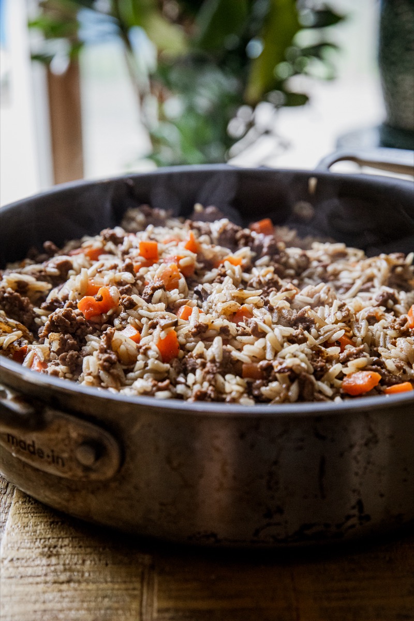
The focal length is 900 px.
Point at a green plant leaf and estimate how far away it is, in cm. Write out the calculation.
Position in the image: (321, 18)
Edges: (302, 19), (344, 17)
Span in the image = √((344 - 302)² + (19 - 17)²) = 42 px
Actual span ≈ 6.0 cm
Distance = focal length · actual span / span in the image = 900 · 6.0 / 42 = 128.6 cm
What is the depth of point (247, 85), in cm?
129.7
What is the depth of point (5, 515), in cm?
69.3
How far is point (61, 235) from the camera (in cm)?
90.7
